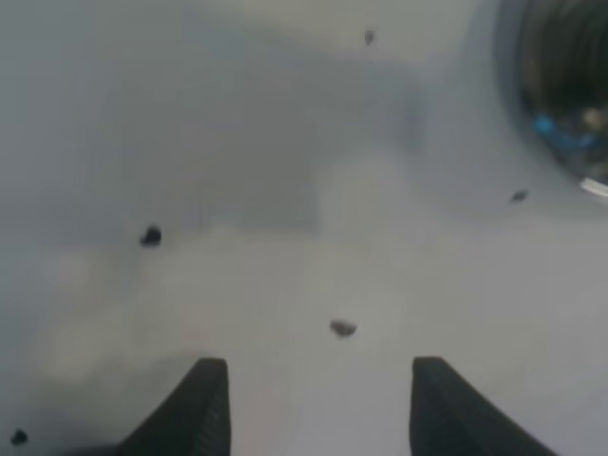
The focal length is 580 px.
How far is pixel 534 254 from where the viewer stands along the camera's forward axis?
0.754 ft

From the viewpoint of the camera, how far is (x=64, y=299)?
21.6 centimetres

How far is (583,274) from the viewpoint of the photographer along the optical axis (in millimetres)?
234

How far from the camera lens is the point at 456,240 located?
226 mm

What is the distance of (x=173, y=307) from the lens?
221mm

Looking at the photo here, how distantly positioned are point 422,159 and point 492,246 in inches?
1.79

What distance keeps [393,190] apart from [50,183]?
0.125 m

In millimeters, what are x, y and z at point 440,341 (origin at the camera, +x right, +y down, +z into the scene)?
(56, 47, 235)

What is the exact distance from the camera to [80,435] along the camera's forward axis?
0.746ft

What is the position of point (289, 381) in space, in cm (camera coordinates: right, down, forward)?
(-0.5, 6.2, 23.3)

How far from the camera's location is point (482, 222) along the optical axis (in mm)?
225

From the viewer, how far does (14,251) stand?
21.1 cm

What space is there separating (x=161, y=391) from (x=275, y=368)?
4.6cm

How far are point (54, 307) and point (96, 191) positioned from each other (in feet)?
0.154

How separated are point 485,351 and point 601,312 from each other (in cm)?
5.0

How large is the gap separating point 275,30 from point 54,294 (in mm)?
125

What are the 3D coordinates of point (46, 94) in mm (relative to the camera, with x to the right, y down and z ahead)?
(-89, -46, 202)

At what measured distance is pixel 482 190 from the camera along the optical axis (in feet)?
0.728
